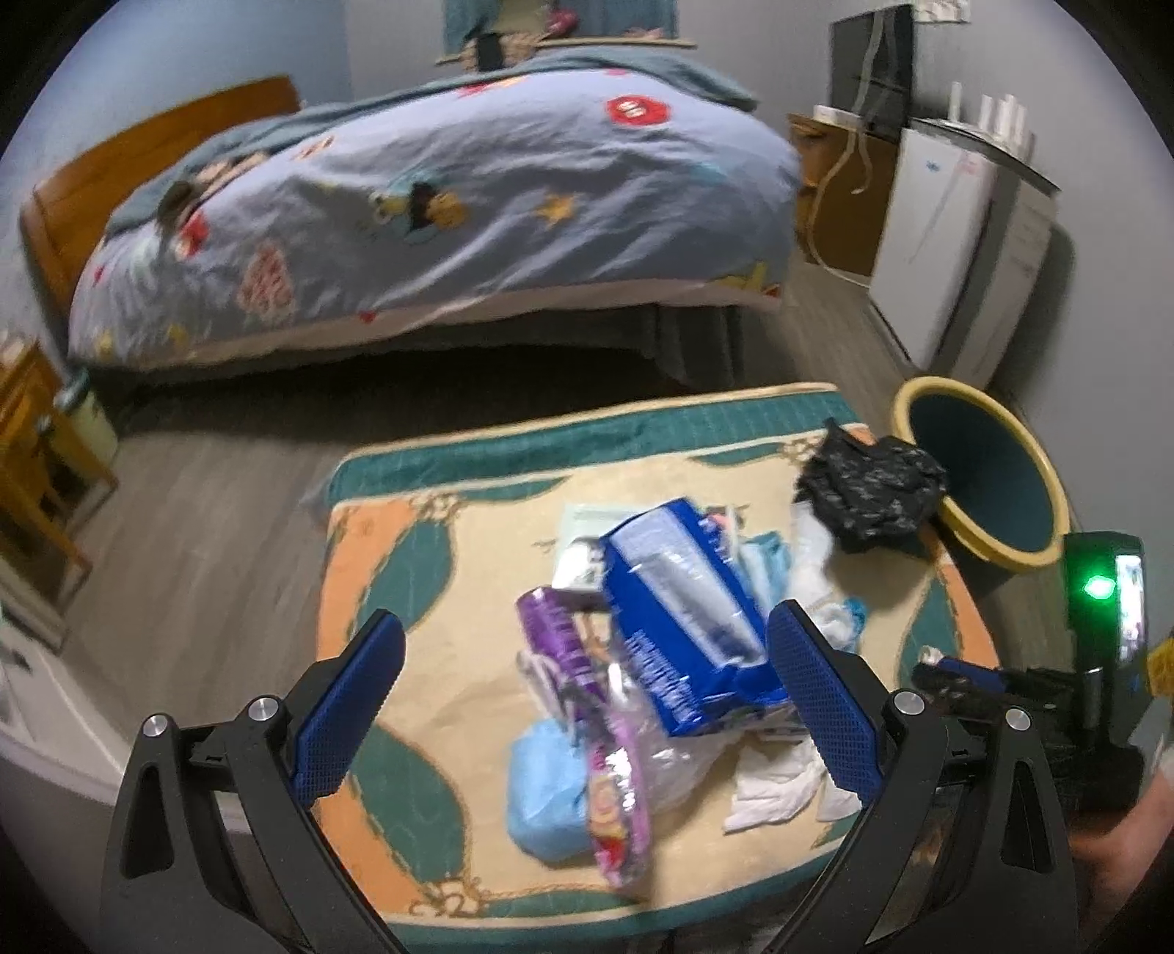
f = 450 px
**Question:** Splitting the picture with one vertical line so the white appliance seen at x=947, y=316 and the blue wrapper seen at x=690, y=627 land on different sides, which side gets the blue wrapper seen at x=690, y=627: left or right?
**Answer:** Left.

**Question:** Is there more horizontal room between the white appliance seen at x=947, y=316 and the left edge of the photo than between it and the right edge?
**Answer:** Yes.

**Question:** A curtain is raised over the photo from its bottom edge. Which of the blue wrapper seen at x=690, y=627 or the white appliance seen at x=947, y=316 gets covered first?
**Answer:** The blue wrapper.

